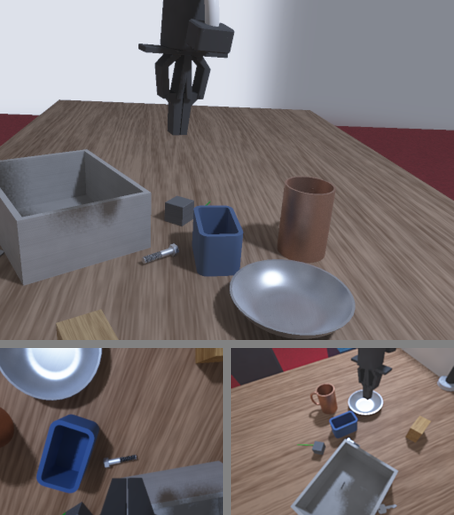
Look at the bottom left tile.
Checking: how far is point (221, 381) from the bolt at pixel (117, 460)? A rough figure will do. About 212 mm.
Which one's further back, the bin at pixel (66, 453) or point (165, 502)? The bin at pixel (66, 453).
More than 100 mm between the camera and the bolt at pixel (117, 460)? Yes.
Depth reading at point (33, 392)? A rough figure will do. Around 269 mm.
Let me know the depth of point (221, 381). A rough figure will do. That's 277 mm.
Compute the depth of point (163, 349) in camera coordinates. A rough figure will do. Somewhere near 272 mm.
